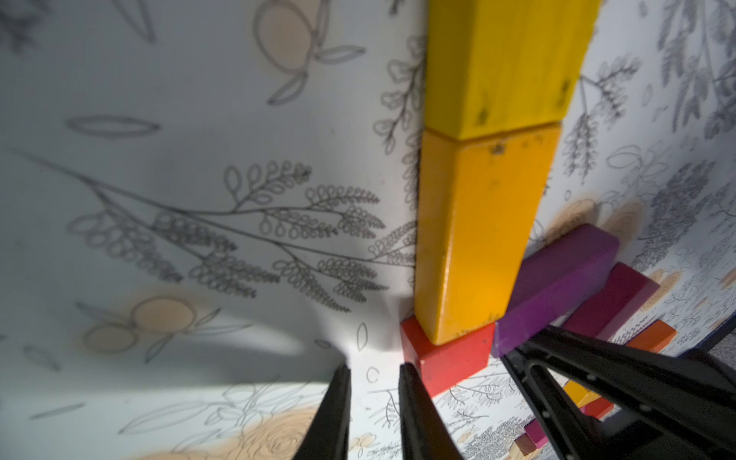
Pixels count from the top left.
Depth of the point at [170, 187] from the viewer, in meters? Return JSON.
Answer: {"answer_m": 0.047}
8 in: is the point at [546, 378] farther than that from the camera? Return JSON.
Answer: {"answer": false}
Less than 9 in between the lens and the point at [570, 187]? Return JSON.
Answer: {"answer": true}
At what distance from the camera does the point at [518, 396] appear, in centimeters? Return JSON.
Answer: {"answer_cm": 19.7}
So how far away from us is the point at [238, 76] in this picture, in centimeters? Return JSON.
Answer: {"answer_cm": 4.3}
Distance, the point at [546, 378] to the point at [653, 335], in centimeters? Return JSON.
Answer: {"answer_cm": 23.5}
